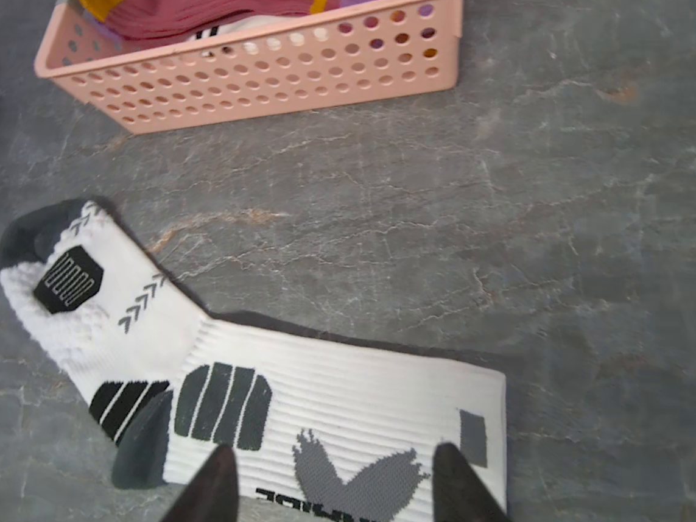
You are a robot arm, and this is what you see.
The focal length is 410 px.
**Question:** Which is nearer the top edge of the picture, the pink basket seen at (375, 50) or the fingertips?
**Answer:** The pink basket seen at (375, 50).

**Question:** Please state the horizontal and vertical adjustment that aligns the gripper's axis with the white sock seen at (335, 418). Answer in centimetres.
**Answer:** Right: 0.1 centimetres; down: 9.8 centimetres.

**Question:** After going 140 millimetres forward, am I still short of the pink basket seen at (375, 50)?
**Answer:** Yes.

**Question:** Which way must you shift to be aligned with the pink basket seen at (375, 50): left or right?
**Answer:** Right.

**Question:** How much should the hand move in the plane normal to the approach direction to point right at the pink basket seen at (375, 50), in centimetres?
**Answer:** Right: 2.4 centimetres; up: 7.1 centimetres.

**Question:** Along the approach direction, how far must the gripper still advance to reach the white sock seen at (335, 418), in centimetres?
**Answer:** 9.9 centimetres.

